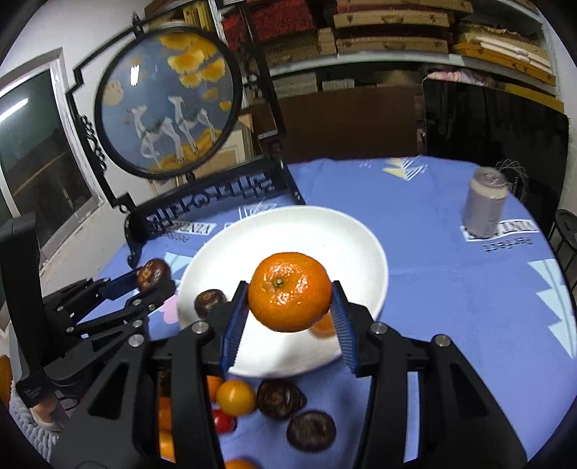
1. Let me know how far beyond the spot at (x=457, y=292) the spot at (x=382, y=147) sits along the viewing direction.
28.7 inches
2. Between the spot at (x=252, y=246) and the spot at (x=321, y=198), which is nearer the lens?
the spot at (x=252, y=246)
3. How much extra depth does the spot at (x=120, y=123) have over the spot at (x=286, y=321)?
7.8 inches
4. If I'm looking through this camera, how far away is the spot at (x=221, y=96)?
12.8 inches
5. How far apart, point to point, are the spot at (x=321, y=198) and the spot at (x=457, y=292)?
11.4 inches
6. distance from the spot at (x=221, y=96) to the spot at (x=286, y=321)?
14.7 inches
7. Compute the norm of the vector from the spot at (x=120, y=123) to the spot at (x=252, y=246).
14.0 inches
